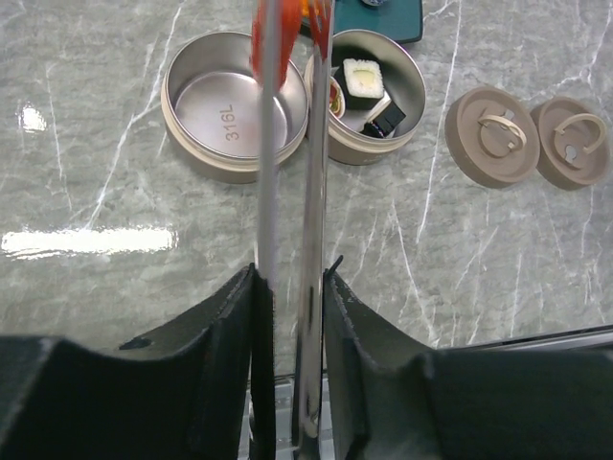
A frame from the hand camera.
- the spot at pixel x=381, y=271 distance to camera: 35.3 centimeters
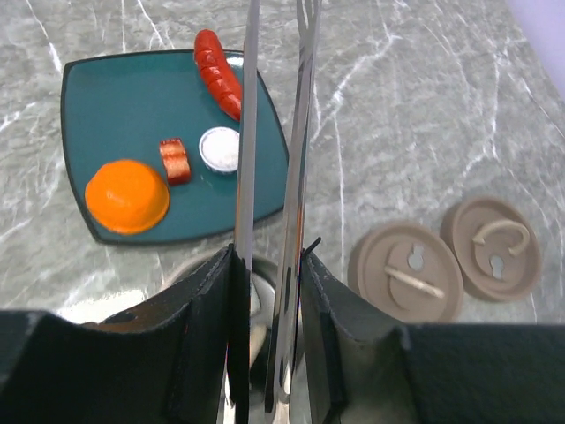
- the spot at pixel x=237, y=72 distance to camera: 34.1 centimeters
